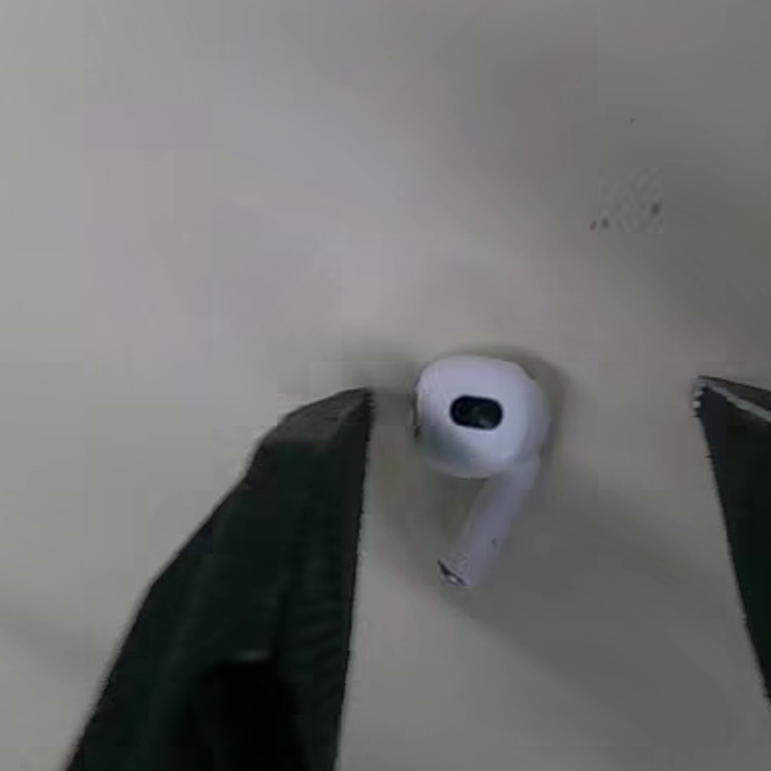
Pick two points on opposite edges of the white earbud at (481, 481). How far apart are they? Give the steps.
Actual span ≈ 3.1 cm
Endpoints: (481, 358), (481, 579)
Span in pixels = 579 − 358 = 221 px
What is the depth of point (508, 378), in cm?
10.0
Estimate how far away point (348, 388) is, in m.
0.106
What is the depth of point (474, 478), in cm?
10.5
